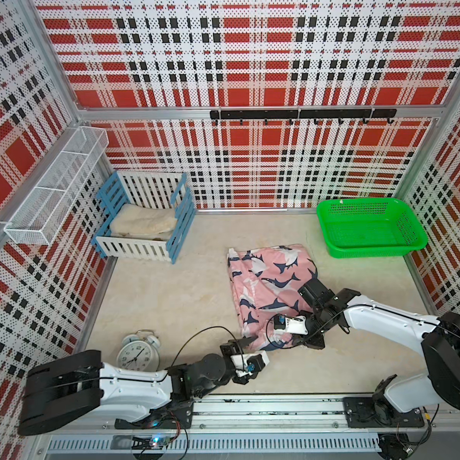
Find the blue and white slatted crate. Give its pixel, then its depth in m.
(144, 213), 1.175 m
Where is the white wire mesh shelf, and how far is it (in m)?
(39, 215), 0.705 m
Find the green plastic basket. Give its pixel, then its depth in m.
(367, 227), 1.195 m
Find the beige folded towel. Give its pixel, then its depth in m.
(130, 219), 1.140 m
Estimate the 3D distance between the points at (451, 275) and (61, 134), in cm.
131.2
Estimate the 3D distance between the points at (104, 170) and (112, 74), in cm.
35.7
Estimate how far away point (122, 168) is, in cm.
112.3
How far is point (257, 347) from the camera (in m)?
0.815
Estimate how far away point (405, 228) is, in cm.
111.1
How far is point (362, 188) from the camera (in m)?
1.196
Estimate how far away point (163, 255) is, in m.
1.041
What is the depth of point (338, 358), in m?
0.851
